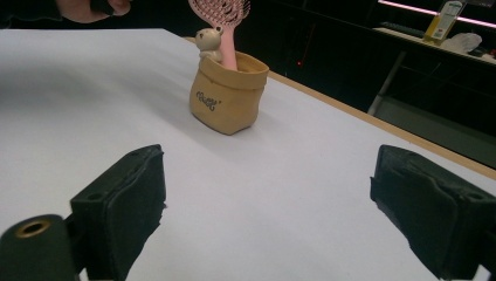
If I tell you to grab whichever is farther left in the image, which do you take, the bottle seen at x=449, y=12 or the pink hairbrush? -> the pink hairbrush
Under the convention that brightness falls off with distance from the lens in a depth image, which object shows up more brightly, the bottle seen at x=449, y=12 or the pink hairbrush? -> the pink hairbrush
To drag the pink hairbrush away from the bottle seen at x=449, y=12, should I pull it rightward in the picture? -> no
